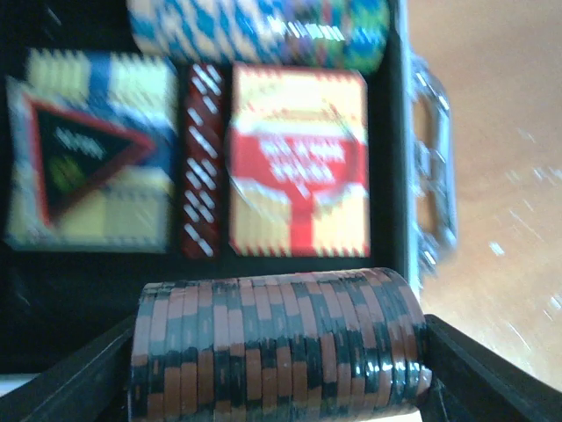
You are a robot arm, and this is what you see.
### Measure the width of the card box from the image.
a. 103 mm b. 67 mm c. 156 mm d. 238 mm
b

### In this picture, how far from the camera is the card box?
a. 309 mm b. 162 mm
b

